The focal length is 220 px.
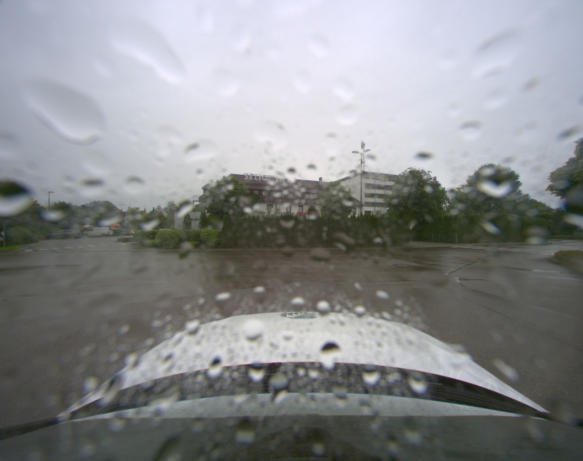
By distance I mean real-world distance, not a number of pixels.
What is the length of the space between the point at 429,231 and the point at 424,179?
5.70m

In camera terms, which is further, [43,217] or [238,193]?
[43,217]

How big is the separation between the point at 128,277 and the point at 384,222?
1884 cm

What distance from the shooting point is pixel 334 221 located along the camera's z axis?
1983 centimetres

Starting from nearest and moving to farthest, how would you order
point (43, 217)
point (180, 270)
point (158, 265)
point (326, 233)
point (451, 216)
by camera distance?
point (180, 270) < point (158, 265) < point (326, 233) < point (451, 216) < point (43, 217)

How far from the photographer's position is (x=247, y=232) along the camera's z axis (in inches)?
776

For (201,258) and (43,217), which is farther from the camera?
(43,217)

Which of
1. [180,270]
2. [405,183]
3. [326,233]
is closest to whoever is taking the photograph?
[180,270]

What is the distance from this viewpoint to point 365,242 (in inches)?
784

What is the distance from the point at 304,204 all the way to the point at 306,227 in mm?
25394

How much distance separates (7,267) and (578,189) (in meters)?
26.2

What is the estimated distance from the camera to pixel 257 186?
43.2 metres

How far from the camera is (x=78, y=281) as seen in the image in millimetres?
7108

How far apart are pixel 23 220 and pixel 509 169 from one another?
58908 mm

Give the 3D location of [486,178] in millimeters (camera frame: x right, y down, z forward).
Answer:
(27439, -7123, 31327)

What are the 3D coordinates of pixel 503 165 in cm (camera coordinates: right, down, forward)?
(2966, -896, 3108)

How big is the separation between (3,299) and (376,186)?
7584cm

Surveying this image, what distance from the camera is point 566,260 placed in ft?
31.1

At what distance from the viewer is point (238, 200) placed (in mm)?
23853

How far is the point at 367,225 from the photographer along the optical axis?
19.9 meters

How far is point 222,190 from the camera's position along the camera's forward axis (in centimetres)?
2450

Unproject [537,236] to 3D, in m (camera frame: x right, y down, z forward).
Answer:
(29.02, 0.84, 26.15)

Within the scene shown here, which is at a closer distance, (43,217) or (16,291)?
(16,291)
